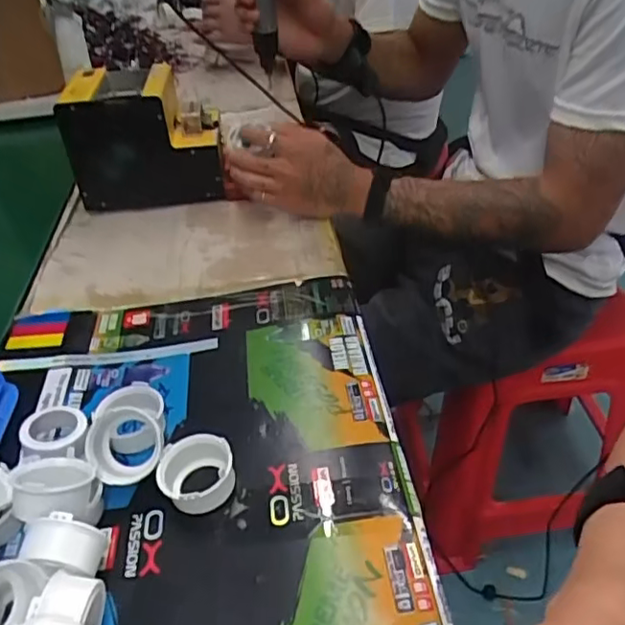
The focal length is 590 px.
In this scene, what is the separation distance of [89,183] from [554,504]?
908mm

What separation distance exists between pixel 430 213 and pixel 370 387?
23.3cm

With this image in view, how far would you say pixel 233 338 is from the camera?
56.5 centimetres

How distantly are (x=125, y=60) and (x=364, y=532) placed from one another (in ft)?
3.835

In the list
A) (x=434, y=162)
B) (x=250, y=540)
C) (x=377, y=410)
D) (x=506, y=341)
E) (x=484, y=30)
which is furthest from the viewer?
(x=434, y=162)

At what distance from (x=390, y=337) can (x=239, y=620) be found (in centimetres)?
48.6

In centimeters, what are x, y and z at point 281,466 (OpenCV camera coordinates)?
(-2.3, 11.4, 44.0)

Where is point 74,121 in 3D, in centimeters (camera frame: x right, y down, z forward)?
(-28.4, -22.8, 70.9)

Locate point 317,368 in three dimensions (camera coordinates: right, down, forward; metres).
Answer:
(0.005, 0.049, 0.514)

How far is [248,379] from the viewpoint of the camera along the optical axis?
0.515 m

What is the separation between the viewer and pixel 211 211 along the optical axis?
75.3 cm

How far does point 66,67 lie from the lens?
2.848 feet

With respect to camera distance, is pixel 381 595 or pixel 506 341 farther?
pixel 506 341

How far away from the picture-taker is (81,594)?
1.136 feet

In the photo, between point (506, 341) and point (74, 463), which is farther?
point (506, 341)

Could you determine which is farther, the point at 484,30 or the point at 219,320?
the point at 484,30

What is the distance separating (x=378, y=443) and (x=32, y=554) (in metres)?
0.243

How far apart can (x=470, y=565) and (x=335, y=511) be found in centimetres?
82.3

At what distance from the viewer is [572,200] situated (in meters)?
0.609

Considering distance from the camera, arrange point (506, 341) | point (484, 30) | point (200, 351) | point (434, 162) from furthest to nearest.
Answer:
1. point (434, 162)
2. point (506, 341)
3. point (484, 30)
4. point (200, 351)

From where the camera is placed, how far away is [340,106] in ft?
3.920

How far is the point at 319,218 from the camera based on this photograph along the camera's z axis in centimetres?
70.8

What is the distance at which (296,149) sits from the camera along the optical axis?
65.6 centimetres
